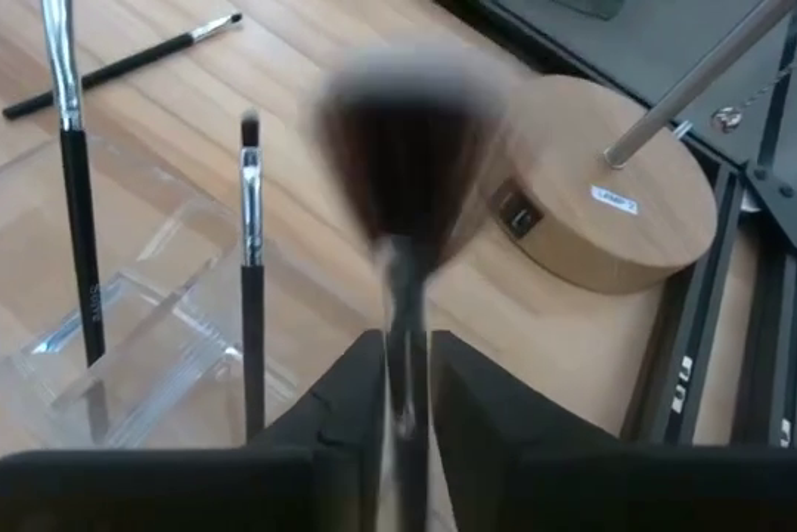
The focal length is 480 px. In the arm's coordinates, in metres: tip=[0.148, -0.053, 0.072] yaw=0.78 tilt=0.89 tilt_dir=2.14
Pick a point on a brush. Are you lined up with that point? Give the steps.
Brush: pixel (179, 43)
Where the gripper would land, going straight down: (327, 427)
Offset right in the image: about -0.092 m
Offset up in the image: about 0.202 m
Image right, in the arm's axes = (cos(yaw), sin(yaw)) = (cos(0.78), sin(0.78)) = (0.711, 0.703)
Image up, in the arm's axes = (-sin(yaw), cos(yaw)) = (-0.703, 0.711)
Move = offset right * image right + offset up * image up = -0.092 * (0.711, 0.703) + 0.202 * (-0.703, 0.711) = (-0.207, 0.079) m
Target = tip + move = (0.148, -0.053) + (-0.207, 0.079) = (-0.059, 0.026) m
Distance to move = sqrt((-0.207)^2 + 0.079^2) = 0.222 m
Lined up (within 0.02 m)? 0.222 >= 0.02, so no
